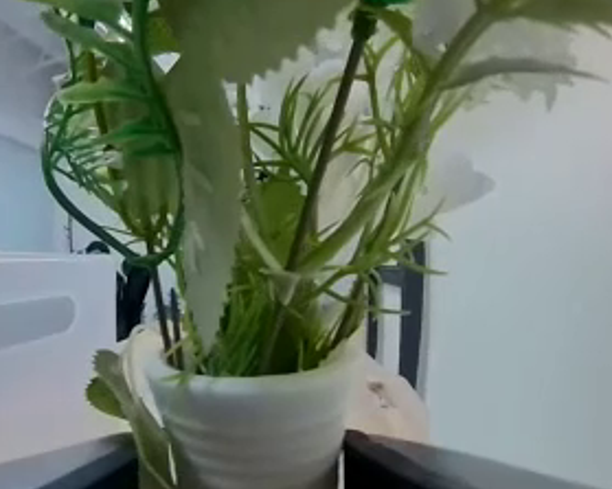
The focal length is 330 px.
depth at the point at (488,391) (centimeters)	89
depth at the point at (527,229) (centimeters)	76
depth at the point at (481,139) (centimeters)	95
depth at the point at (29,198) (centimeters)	290
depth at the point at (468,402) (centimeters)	100
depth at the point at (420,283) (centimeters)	142
